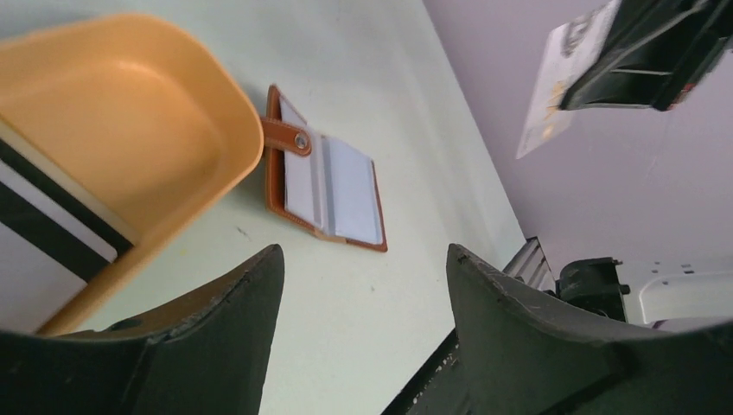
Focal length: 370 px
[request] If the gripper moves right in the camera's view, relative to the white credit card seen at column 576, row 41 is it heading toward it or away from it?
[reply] toward it
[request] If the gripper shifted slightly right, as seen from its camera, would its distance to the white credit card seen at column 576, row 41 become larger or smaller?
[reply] smaller
